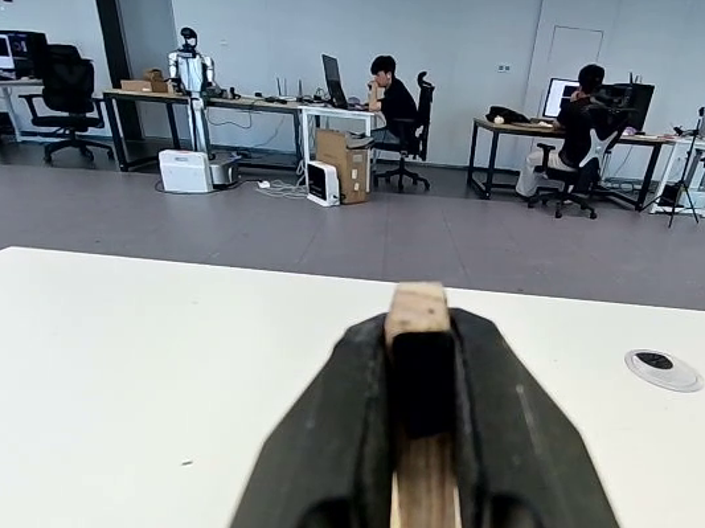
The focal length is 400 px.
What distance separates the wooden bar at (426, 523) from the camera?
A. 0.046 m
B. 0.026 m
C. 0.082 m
C
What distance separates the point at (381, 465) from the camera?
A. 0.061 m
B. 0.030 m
A
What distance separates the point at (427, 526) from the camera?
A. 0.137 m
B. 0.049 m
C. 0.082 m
C
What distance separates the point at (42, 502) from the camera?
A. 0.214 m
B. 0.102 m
A
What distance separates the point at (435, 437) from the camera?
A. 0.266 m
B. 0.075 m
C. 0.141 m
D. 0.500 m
B
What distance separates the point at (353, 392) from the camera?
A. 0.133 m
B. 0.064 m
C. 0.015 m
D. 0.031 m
B
